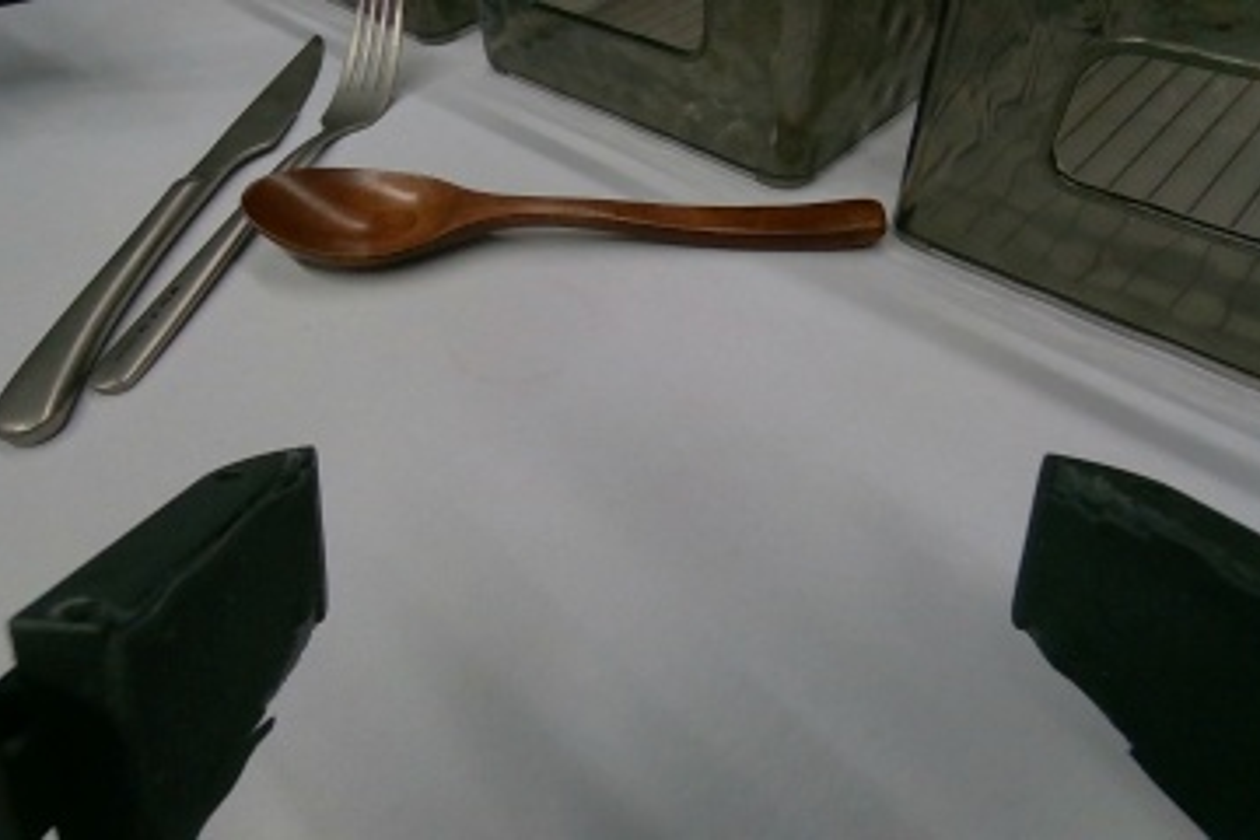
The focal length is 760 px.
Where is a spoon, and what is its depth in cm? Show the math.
Location: (348, 218)
Edge pixels: (250, 218), (883, 218)
Span in the image = 883 - 250 = 633 px
True span ≈ 17.6 cm
Distance from the camera = focal length × true span / span in the image = 760 × 17.6 / 633 = 21.1 cm
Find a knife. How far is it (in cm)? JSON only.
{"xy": [33, 407], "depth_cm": 19.1}
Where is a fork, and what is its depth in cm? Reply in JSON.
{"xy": [365, 75], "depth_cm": 30.0}
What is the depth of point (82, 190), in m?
0.269
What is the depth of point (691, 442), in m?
0.169
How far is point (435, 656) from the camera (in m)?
0.142
